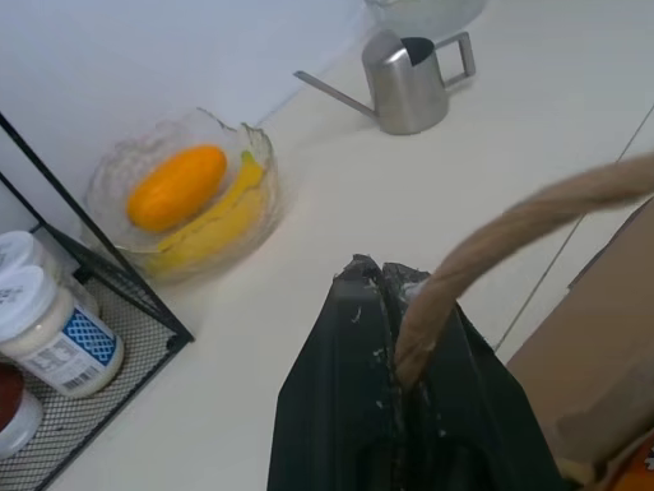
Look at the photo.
What's the range from the camera to point (x=129, y=327)? A rough figure will do. Answer: The camera is 0.44 m from point (x=129, y=327).
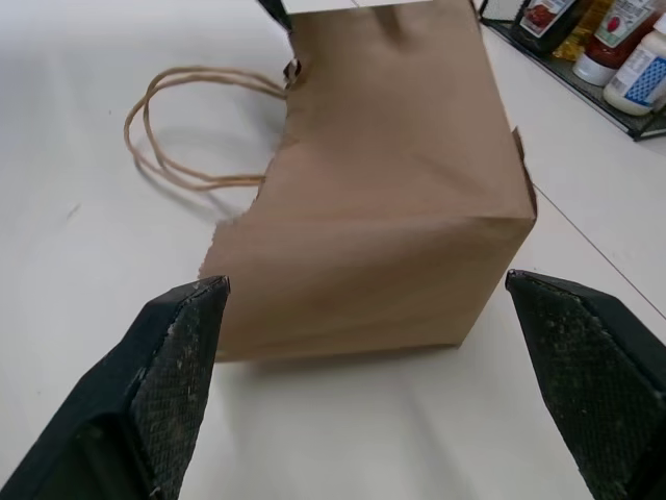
What's the range from the camera to point (x=521, y=73)? A rough figure will do. Answer: The camera is 0.51 m from point (x=521, y=73).
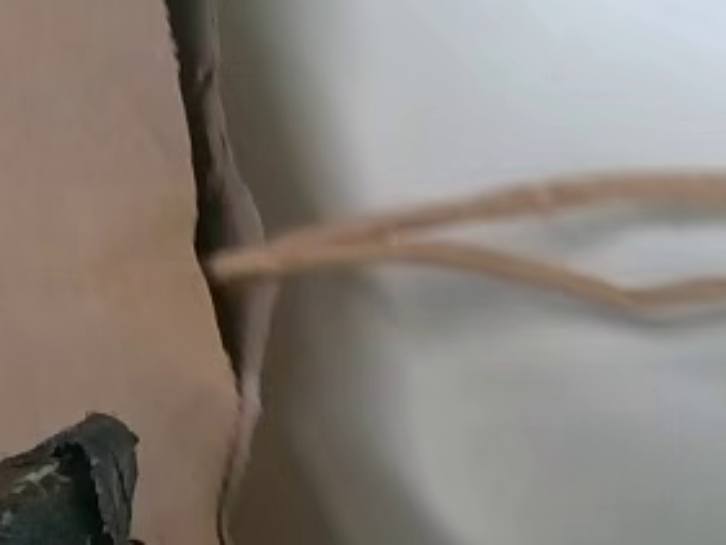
What's the range from the camera to point (x=706, y=329)? A rough figure will do. Answer: The camera is 0.12 m from point (x=706, y=329).
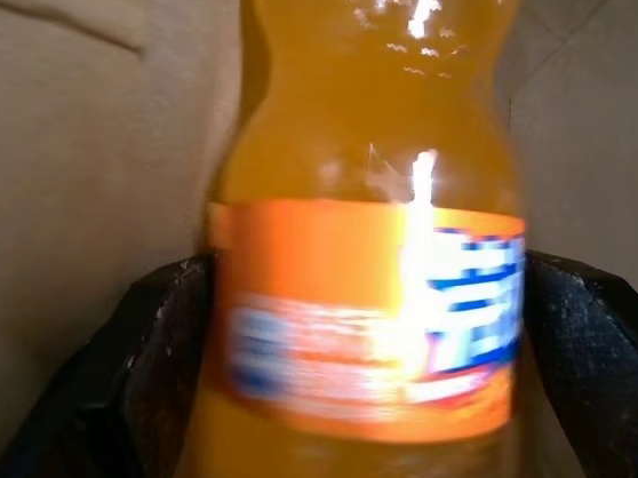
What's the range from the camera to point (x=55, y=210)? A rough figure will do. Answer: The camera is 0.08 m from point (x=55, y=210).
